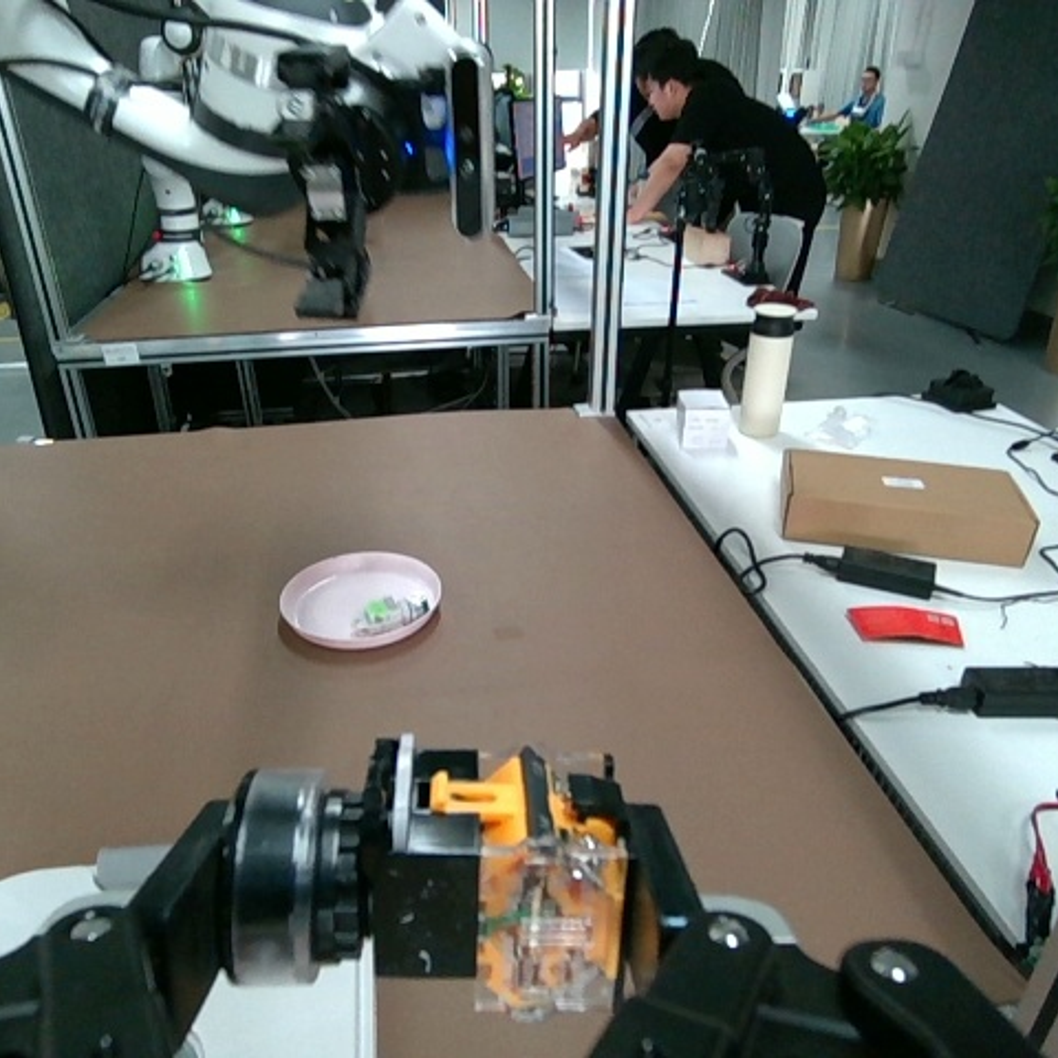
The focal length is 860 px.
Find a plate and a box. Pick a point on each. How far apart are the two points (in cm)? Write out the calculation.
Plate: pixel (322, 600), depth ≈ 98.4 cm
Box: pixel (884, 505), depth ≈ 105.7 cm
Offset in the image plane ≈ 69.2 cm
Depth offset = 105.7 - 98.4 = 7.3 cm
Total distance = √(offset in the image plane² + depth offset²) = √(69.2² + 7.3²) = 69.6 cm
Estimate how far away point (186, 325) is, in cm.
193.5
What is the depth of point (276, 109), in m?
0.541
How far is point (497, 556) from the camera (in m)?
1.081
